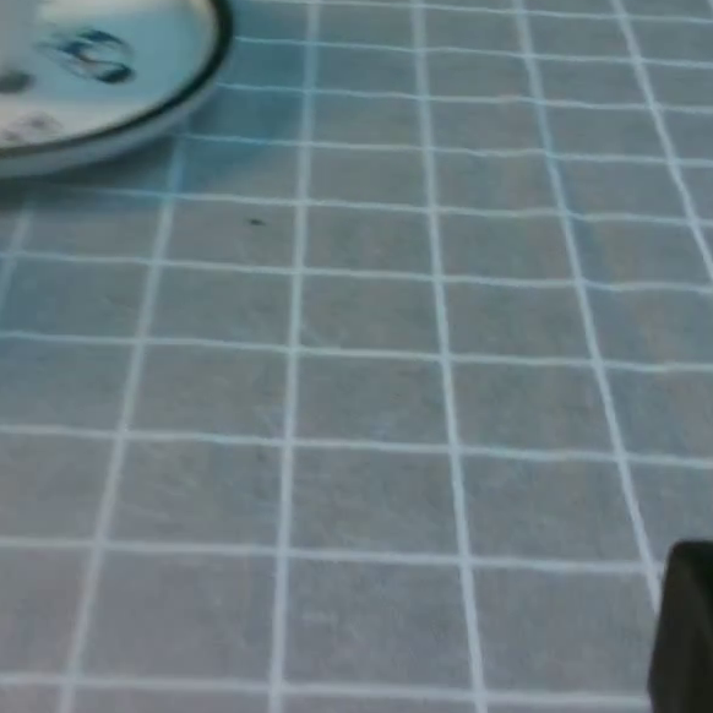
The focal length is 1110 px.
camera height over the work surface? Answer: The camera is 24.3 centimeters above the work surface.
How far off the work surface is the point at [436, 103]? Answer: Measured up from the work surface, the point at [436, 103] is at 0.0 centimeters.
